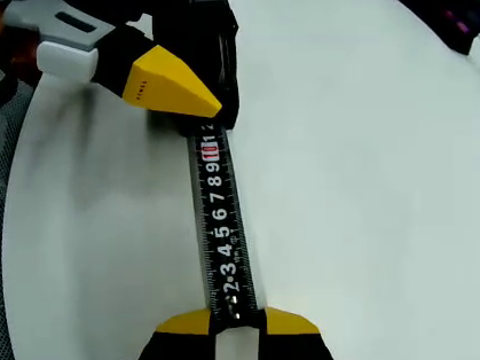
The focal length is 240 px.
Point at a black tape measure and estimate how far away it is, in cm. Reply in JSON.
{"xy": [223, 247], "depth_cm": 12.0}
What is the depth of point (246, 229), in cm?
14.3
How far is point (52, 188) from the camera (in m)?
0.16
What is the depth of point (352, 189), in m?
0.15
